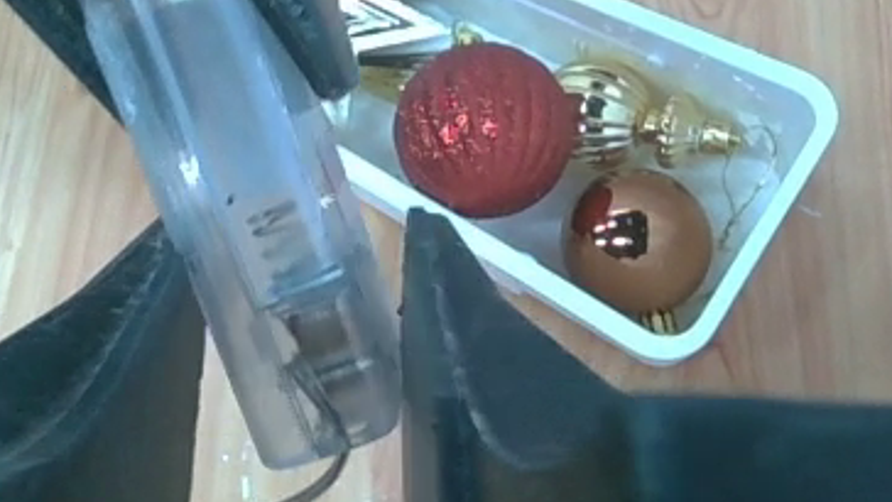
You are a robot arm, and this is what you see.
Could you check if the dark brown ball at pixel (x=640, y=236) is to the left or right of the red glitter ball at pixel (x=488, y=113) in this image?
Right.
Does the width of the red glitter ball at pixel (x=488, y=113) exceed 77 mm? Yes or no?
No.
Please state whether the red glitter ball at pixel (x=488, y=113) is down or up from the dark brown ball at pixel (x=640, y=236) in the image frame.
Up.
